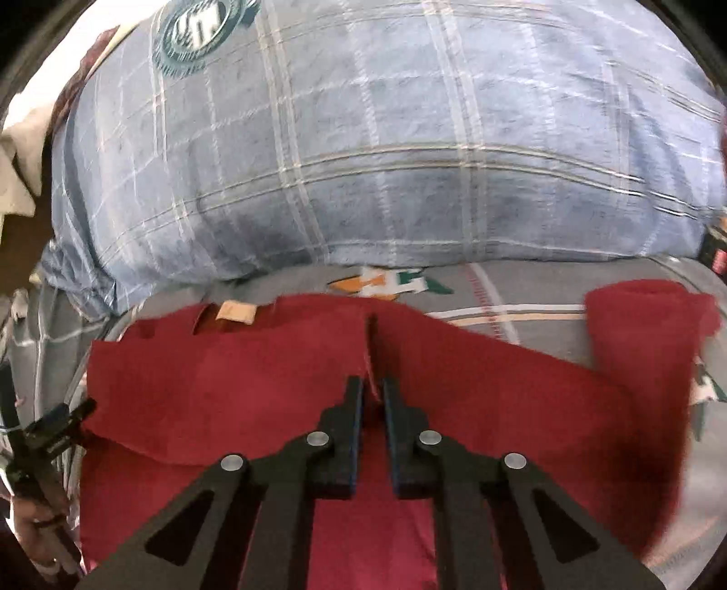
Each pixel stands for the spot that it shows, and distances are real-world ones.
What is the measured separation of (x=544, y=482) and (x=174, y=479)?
183mm

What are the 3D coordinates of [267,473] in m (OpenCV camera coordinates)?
(-0.026, 0.043, 0.061)

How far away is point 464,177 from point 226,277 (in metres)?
0.280

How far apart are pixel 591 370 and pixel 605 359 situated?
0.013m

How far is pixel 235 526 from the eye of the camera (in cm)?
4.5

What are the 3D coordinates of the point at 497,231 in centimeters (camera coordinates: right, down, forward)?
(11.8, -7.1, 23.1)

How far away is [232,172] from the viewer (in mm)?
229

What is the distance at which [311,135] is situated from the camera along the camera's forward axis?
207 millimetres

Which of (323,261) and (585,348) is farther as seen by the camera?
(323,261)

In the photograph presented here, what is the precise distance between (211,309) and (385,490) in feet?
0.808

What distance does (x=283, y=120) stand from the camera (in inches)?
7.94

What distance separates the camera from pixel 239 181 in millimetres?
233

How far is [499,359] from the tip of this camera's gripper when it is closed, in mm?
82

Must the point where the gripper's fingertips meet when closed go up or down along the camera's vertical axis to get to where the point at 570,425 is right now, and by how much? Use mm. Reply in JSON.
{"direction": "down", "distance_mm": 28}

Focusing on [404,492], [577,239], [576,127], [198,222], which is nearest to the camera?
[404,492]

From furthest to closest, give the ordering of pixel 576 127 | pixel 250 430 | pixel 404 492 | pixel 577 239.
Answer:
pixel 577 239 → pixel 576 127 → pixel 250 430 → pixel 404 492

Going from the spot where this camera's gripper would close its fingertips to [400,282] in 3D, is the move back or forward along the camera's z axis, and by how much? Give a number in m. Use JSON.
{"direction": "forward", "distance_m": 0.116}

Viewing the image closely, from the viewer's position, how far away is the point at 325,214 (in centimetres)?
24.7

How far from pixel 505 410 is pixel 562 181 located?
202 millimetres

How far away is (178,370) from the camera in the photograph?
0.581ft

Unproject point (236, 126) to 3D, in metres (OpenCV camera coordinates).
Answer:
(-0.127, -0.176, 0.207)

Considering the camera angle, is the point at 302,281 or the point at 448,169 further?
the point at 302,281

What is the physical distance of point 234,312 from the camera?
0.774 feet

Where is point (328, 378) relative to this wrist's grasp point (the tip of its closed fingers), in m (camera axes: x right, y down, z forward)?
(-0.022, 0.000, 0.015)

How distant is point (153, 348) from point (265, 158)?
0.686 feet

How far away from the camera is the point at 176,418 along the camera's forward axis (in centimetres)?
14.4
